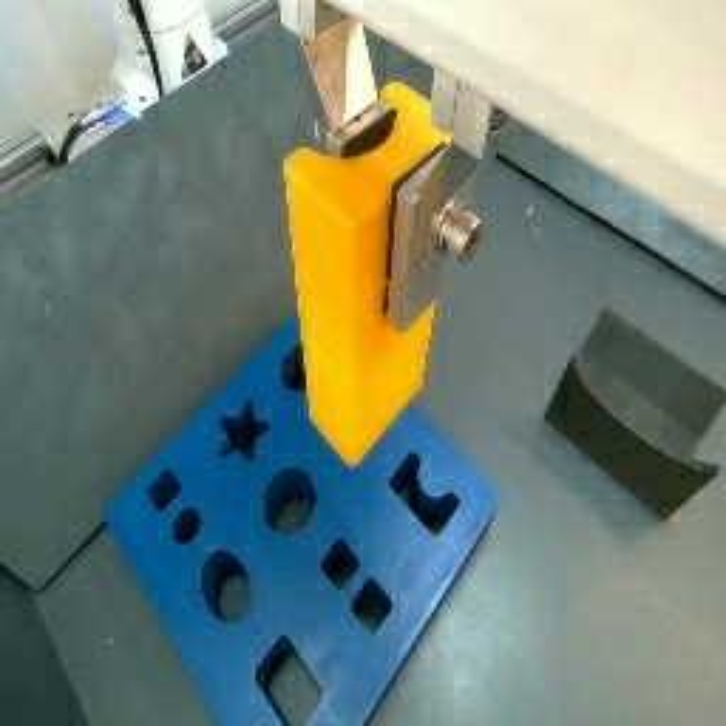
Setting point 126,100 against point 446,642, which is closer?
point 446,642

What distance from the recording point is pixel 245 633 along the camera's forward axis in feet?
1.026

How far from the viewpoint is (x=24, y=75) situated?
0.601 meters

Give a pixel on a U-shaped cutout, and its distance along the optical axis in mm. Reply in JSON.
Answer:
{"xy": [426, 494], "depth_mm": 355}

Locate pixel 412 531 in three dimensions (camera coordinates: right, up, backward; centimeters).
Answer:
(4.5, -9.5, -34.0)

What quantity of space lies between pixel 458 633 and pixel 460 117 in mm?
326

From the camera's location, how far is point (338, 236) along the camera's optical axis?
0.122 m

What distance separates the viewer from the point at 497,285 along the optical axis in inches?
20.13

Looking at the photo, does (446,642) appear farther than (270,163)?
No

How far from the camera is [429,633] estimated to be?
13.94 inches

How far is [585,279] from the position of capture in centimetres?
51.0

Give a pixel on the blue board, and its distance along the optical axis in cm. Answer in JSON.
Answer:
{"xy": [455, 540], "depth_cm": 33.6}

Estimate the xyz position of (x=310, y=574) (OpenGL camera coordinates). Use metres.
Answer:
(-0.033, -0.116, -0.329)

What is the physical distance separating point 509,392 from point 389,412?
291 millimetres

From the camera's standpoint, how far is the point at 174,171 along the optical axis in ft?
1.319

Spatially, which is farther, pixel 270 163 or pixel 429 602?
pixel 270 163

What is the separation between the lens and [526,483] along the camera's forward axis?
1.330 feet

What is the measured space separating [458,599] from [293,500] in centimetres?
15.6

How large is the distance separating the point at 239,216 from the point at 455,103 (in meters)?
0.372
